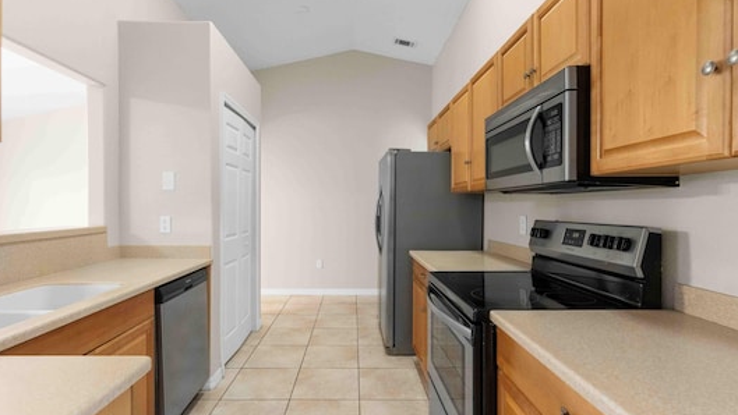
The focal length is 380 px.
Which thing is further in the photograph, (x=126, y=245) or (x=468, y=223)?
(x=468, y=223)

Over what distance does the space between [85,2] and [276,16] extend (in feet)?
6.64

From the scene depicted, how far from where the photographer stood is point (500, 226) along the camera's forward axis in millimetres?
2770

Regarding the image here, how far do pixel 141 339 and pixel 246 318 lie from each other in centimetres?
177

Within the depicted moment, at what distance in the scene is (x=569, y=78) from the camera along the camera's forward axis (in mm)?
1309

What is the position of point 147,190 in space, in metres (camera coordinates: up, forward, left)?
(0.12, 2.55, 1.50)

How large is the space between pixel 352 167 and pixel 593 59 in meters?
4.03

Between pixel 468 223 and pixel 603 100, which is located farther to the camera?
pixel 468 223

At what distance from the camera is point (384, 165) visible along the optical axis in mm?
3327

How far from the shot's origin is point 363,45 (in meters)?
4.97

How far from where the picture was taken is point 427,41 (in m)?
4.42

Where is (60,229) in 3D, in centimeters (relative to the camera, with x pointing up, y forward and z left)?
(-12, 206, 170)

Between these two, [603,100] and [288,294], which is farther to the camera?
[288,294]

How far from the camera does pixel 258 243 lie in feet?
12.5

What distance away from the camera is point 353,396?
2.49 meters

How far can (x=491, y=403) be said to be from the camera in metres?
1.28

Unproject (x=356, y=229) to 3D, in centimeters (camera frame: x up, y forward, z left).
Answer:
(-29, 517, 18)

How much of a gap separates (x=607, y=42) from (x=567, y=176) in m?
0.43

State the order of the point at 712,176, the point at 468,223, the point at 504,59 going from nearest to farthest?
the point at 712,176, the point at 504,59, the point at 468,223

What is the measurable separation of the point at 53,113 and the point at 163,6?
1962mm

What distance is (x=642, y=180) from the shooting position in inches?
51.0

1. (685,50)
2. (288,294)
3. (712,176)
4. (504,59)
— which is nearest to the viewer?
(685,50)

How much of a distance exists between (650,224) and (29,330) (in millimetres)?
2035
